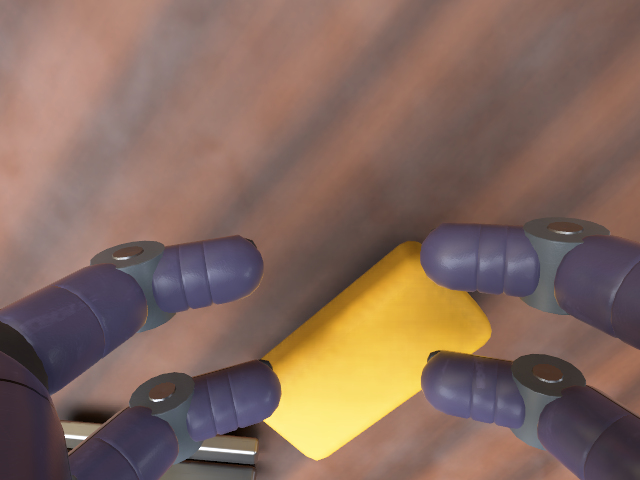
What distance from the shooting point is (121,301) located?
10.2 cm

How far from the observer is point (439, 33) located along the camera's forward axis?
15.4cm

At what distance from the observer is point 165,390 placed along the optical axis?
5.10 inches

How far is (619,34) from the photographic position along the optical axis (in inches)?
6.06

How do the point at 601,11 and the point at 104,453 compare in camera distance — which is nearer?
the point at 104,453

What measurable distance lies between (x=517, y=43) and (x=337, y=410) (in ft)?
0.51

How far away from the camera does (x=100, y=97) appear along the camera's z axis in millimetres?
160

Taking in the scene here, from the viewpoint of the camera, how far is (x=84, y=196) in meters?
0.17

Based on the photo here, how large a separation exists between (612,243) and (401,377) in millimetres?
98

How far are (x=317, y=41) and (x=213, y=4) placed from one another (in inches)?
1.51

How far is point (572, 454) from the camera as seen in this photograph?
10.7 centimetres

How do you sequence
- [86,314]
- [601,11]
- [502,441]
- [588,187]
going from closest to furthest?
[86,314], [601,11], [588,187], [502,441]

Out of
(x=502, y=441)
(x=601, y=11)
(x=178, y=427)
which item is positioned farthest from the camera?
(x=502, y=441)

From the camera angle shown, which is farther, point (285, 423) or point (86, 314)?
point (285, 423)

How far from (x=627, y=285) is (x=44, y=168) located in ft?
0.64

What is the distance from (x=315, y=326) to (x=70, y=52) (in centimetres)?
13.8

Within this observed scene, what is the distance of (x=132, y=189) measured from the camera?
0.565 ft

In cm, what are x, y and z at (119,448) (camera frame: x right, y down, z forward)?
(-5.2, 5.4, 11.1)

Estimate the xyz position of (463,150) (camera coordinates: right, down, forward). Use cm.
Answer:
(5.6, -3.5, 16.8)

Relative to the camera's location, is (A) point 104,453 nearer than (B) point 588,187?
Yes

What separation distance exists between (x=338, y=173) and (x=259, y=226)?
3.9cm

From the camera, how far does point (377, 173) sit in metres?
0.17

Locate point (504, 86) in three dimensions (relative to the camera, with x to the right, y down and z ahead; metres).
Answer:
(0.069, -0.058, 0.160)
